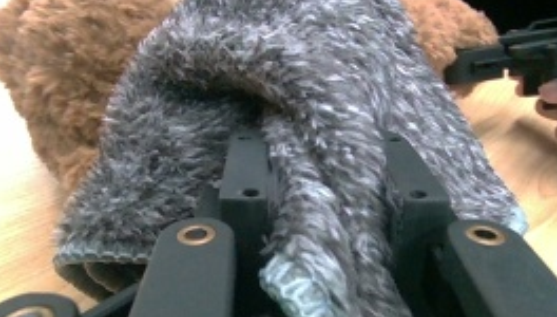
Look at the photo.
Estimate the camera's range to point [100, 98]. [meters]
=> around 0.197 meters
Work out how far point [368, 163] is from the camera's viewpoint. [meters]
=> around 0.091 meters
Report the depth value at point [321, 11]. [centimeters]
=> around 11.5 centimeters
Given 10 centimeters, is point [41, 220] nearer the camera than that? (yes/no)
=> no
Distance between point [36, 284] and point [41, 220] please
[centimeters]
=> around 3.8 centimeters
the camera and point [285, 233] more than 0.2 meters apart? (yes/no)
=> no
